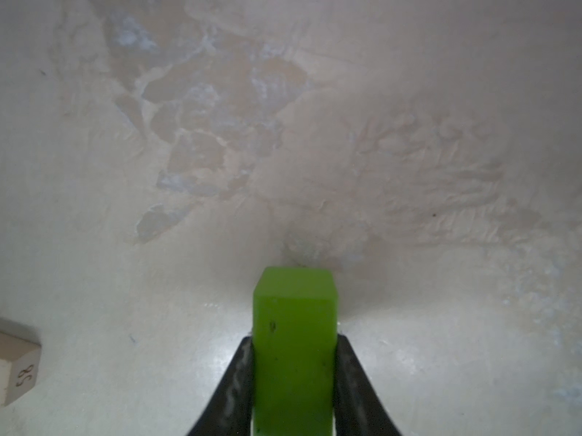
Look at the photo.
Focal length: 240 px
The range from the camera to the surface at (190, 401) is 14 cm.
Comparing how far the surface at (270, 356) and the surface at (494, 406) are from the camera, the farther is the surface at (494, 406).
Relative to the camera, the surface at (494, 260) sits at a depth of 12 cm.
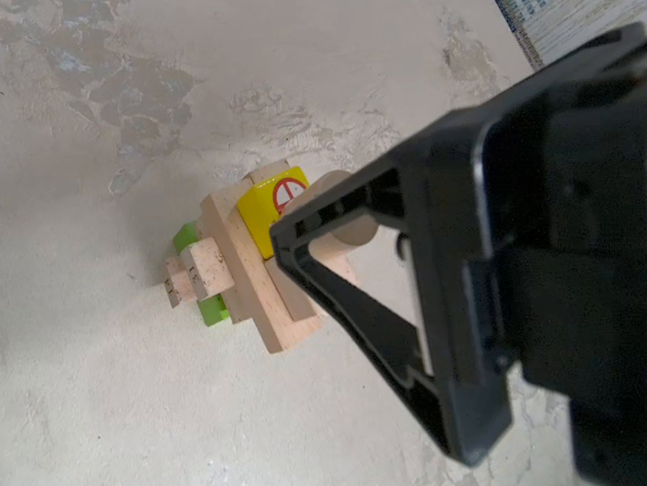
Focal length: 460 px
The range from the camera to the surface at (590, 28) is 62 cm.
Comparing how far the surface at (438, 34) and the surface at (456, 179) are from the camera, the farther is the surface at (438, 34).
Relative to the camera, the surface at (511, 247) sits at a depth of 10 cm.
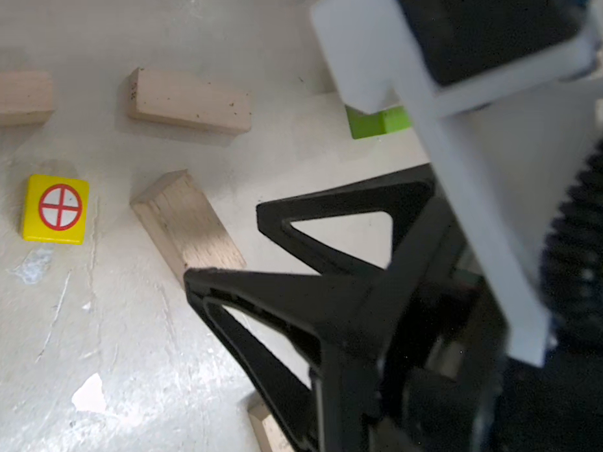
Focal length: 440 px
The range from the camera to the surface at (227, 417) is 27 cm.
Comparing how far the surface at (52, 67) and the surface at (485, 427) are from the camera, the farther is the surface at (52, 67).
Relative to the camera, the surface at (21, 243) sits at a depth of 19 cm.
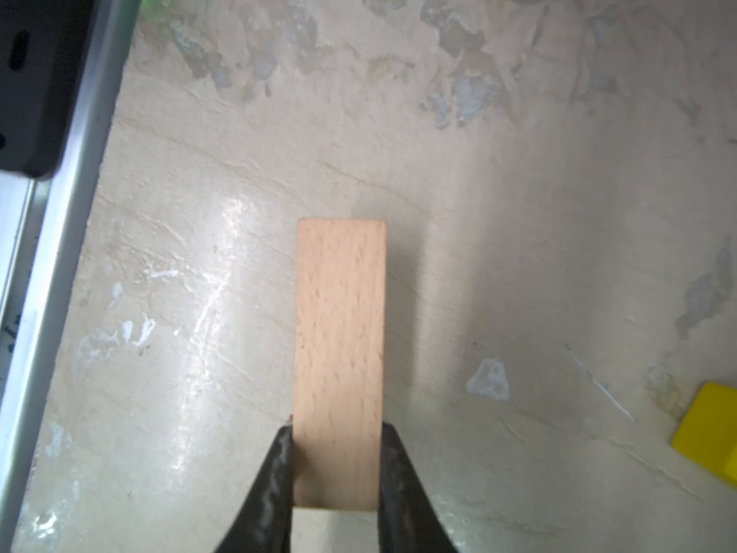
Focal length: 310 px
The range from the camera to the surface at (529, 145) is 14 cm.
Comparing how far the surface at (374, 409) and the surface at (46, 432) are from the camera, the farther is the surface at (46, 432).
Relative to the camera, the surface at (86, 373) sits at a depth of 12 cm.
